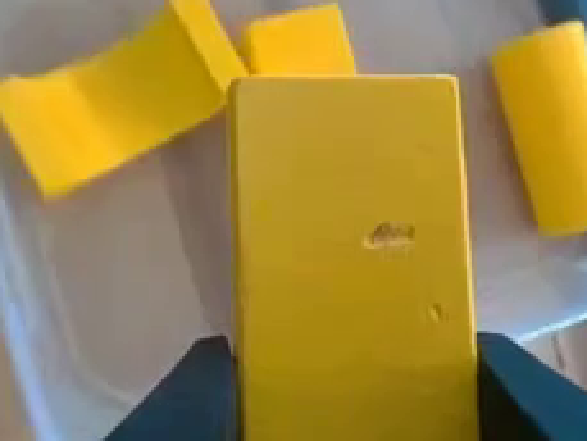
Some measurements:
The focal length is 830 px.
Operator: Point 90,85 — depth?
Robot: 22.0 centimeters
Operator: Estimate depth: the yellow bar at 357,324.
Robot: 9.5 centimeters
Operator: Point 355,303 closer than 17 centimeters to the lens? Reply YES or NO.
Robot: YES
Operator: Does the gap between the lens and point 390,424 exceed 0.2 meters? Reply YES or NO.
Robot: NO
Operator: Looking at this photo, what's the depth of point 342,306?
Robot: 9.5 centimeters
